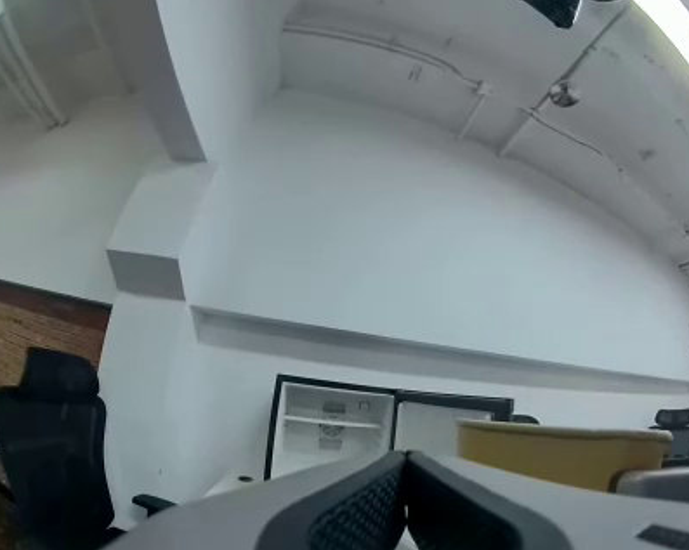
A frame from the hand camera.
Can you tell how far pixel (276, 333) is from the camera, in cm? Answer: About 129.4 centimetres
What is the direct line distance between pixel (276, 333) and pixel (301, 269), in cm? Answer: About 34.2 centimetres
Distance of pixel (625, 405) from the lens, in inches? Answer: About 48.6 inches
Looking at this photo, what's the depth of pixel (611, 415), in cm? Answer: About 119.4 centimetres
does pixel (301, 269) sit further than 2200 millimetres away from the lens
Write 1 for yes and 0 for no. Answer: 0
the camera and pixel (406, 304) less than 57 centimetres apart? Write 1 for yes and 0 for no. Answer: 0
